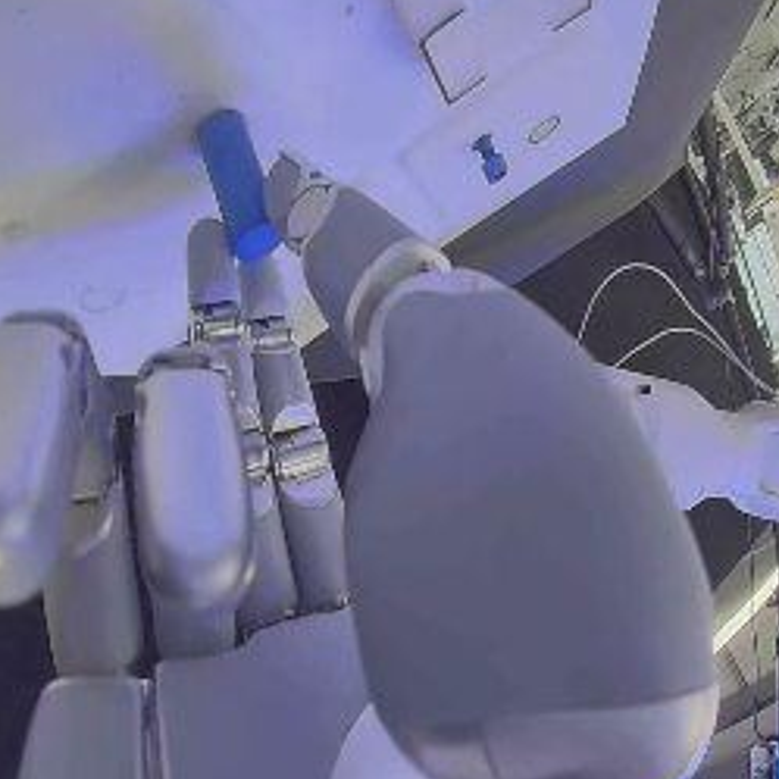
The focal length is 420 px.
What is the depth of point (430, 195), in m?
0.261
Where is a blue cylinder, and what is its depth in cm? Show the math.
Position in the image: (223, 139)
Edge pixels: (216, 111), (261, 258)
Apparent size = √((261 − 216)² + (258 − 111)²) = 154 px
Real size ≈ 4.6 cm
Depth = focal length × real size ÷ apparent size = 420 × 4.6 ÷ 154 = 12.5 cm
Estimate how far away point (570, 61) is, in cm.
19.1
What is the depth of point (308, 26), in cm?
12.1
